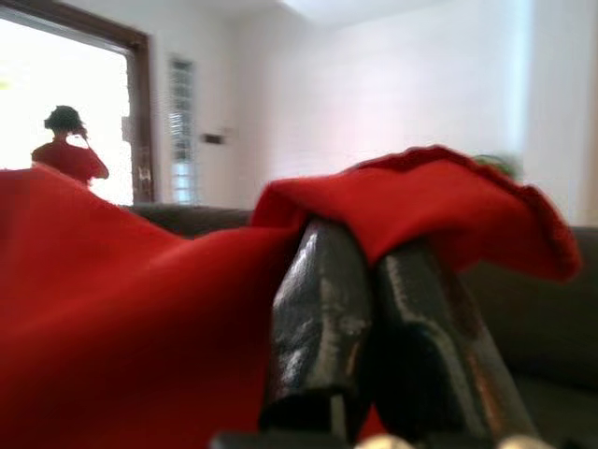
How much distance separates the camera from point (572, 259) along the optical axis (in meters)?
0.080

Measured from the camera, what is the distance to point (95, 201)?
122 mm

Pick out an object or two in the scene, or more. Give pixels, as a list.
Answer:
- cloth (420, 201)

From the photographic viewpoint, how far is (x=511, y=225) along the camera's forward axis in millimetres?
78

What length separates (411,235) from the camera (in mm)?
64

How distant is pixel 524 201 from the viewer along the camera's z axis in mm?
81

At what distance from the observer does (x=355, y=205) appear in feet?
0.232

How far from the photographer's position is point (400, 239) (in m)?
0.063

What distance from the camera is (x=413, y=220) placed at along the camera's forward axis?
0.214 feet
